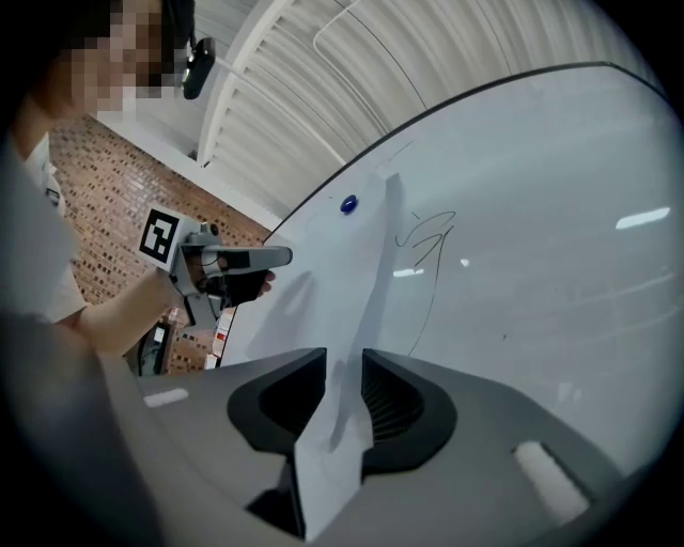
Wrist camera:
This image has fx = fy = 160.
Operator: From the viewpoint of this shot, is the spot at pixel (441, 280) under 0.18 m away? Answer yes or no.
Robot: Yes.
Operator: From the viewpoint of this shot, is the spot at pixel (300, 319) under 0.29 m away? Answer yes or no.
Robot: Yes.
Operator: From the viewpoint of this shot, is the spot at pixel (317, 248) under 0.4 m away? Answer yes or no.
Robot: Yes.
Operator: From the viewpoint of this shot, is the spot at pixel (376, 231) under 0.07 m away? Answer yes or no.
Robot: No.
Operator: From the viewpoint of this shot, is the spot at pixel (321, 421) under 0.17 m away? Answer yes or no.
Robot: Yes.
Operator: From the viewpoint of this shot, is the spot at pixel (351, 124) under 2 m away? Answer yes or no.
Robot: Yes.
